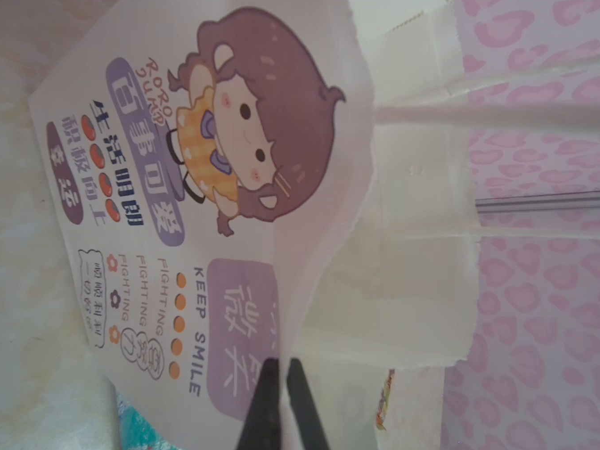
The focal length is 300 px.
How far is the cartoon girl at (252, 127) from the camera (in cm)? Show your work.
Actual size ≈ 6.1 cm
Edges: (194, 52), (308, 198)
Size in pixels = √((308 − 194)² + (198 − 52)²) = 185 px
Distance = focal length × actual size / size in pixels = 300 × 6.1 / 185 = 9.9 cm
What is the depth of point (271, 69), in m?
0.085
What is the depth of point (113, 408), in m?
0.275
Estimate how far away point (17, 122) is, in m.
0.242
